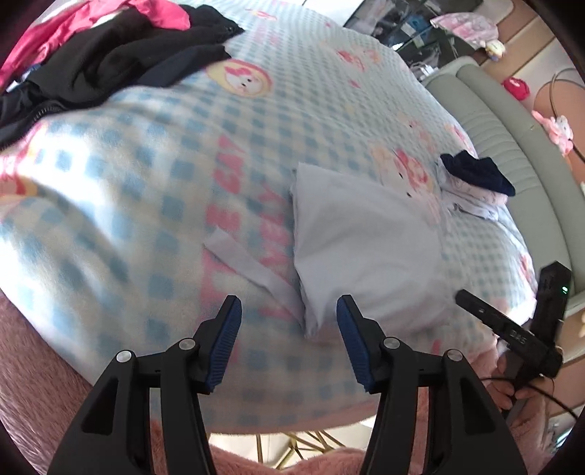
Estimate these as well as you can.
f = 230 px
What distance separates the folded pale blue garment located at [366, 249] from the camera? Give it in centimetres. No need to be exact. 17 centimetres.
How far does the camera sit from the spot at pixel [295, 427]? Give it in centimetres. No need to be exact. 13 centimetres.
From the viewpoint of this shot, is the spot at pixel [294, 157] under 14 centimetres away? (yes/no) No.
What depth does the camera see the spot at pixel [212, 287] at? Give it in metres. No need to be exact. 0.13 metres.
